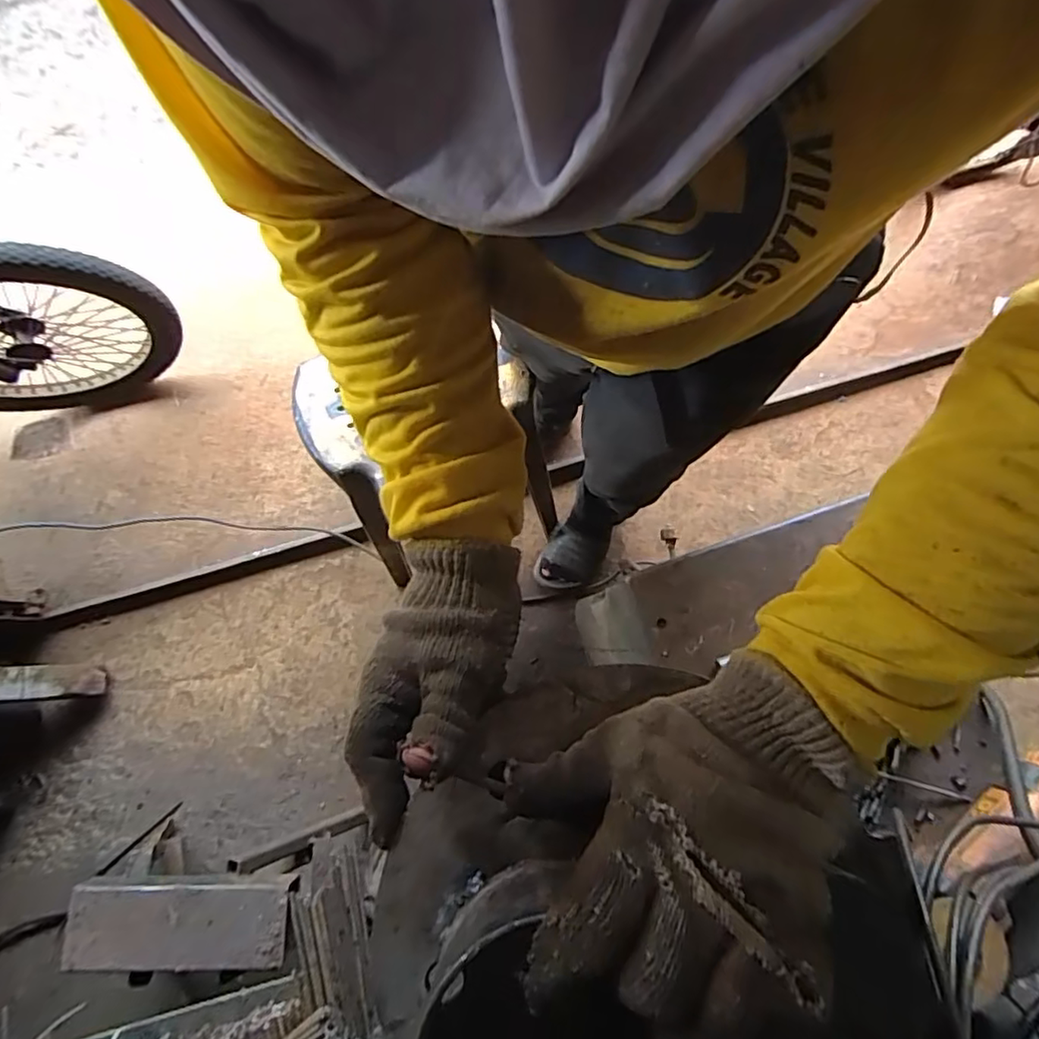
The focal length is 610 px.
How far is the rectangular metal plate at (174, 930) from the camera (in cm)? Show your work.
Endpoints: (64, 925), (286, 925)
True span: about 29.5 cm
Apparent span = 286 - 64 = 222 px
Depth = focal length * true span / apparent span = 610 * 29.5 / 222 = 81.1 cm
